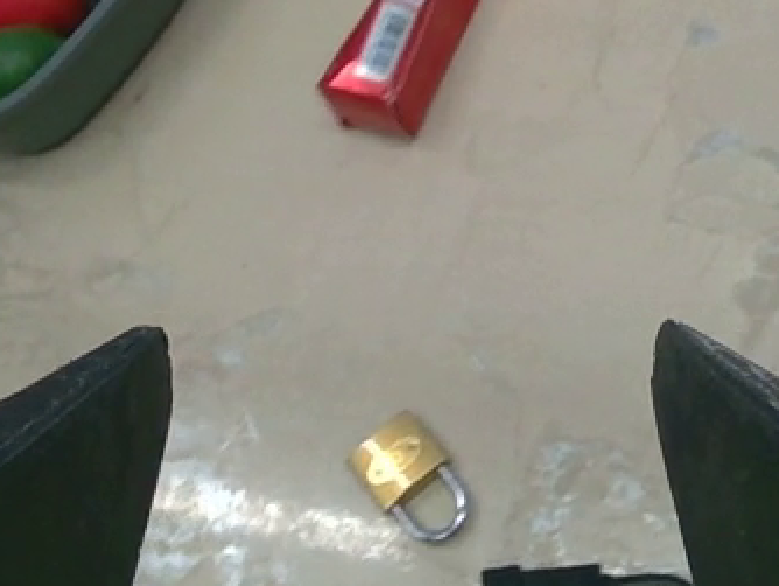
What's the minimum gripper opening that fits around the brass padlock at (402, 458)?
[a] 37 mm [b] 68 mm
[a]
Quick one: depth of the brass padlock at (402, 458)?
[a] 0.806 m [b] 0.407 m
[b]
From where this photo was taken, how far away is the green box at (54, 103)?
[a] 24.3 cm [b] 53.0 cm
[b]
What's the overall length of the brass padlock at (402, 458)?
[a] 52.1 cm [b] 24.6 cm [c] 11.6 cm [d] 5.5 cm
[d]
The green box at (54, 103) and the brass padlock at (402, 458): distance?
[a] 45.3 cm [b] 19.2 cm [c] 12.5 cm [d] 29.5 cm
[d]
